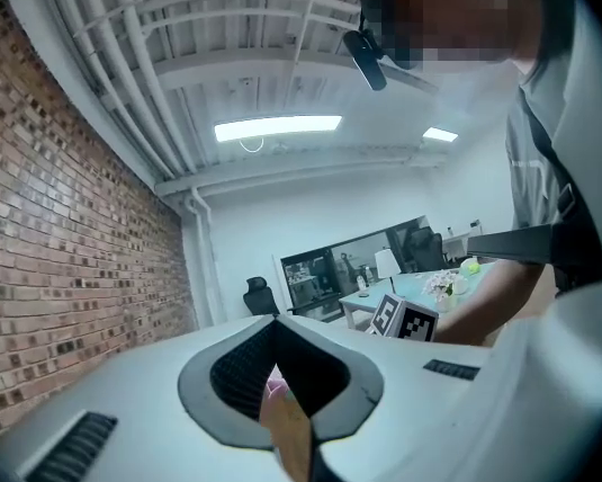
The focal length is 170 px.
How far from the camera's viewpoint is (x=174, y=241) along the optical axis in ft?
6.225

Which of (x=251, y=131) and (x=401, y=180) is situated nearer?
(x=251, y=131)

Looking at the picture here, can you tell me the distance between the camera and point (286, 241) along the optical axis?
8.608 ft

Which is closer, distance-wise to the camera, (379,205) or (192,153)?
(192,153)

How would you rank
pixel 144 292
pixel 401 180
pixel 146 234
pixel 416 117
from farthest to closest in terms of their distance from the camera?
pixel 401 180 > pixel 416 117 > pixel 146 234 > pixel 144 292

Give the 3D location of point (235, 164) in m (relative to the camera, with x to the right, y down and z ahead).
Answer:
(-0.824, -0.973, 1.930)

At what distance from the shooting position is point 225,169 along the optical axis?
187.6 cm

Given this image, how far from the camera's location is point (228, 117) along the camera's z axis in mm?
1491

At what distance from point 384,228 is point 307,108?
2.591m

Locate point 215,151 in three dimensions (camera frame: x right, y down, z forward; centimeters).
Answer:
(-115.0, -122.1, 193.9)

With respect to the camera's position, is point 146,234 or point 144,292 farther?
point 146,234

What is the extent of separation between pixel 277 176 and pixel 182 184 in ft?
4.121

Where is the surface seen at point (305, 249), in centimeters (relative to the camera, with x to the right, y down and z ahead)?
(7.3, 13.5, 270.5)

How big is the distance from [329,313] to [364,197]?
7.415 feet

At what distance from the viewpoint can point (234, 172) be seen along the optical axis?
191.3 centimetres

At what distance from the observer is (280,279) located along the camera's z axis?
8.139 feet

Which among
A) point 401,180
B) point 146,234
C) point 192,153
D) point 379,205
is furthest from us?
point 401,180

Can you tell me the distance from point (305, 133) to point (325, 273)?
222.1cm

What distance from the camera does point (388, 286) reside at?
1531 millimetres

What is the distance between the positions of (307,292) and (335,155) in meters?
2.220

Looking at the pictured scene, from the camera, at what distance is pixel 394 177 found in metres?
3.644

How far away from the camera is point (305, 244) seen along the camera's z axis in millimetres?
2718

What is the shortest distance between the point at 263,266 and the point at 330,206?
5.068 ft
